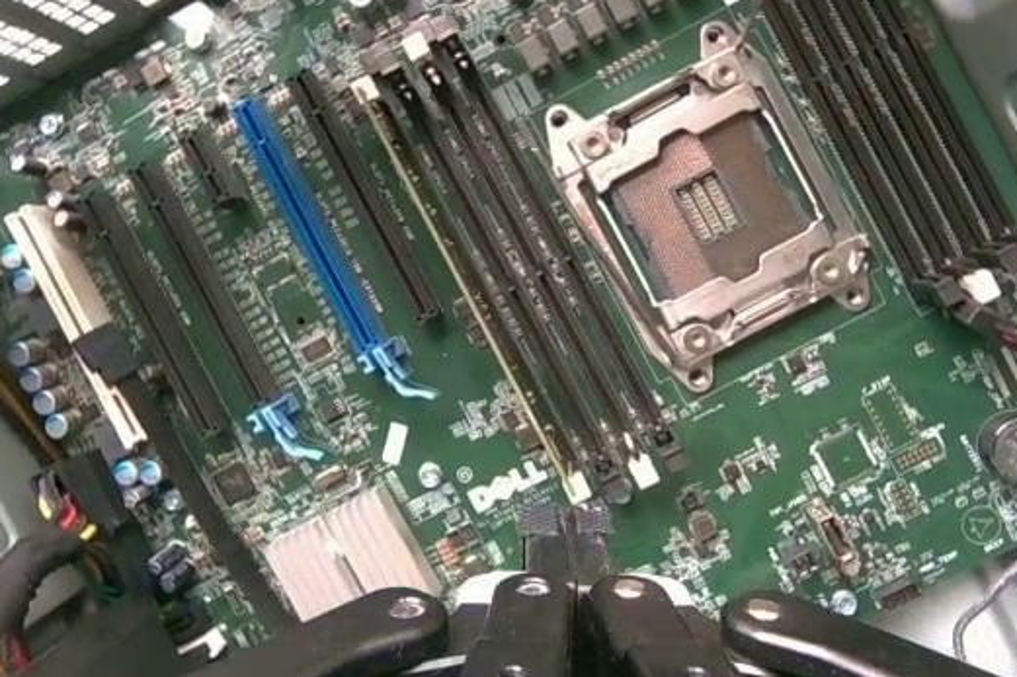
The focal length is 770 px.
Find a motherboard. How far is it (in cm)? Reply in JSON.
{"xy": [461, 233], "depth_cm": 25.2}
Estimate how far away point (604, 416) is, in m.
0.249
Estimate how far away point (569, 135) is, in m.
0.248
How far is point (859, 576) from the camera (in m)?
0.249
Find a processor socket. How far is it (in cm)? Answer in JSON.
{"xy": [703, 196], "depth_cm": 24.6}
